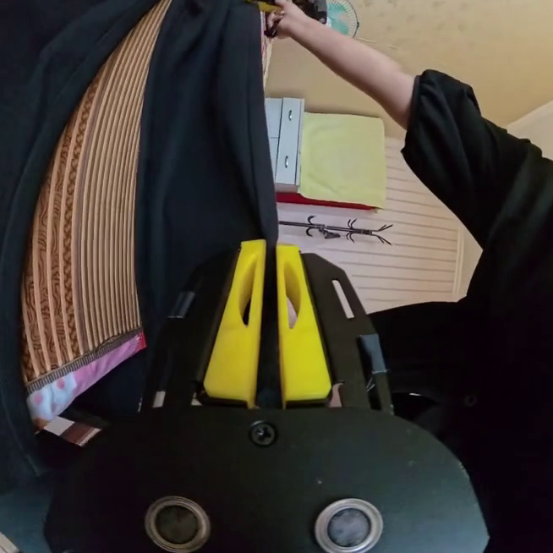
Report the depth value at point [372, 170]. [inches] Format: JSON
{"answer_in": 93.6}

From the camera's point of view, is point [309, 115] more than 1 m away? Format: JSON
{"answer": true}

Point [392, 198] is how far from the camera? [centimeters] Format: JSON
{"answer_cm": 266.4}

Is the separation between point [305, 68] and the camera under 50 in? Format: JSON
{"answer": false}

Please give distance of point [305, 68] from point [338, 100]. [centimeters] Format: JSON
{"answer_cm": 60.8}

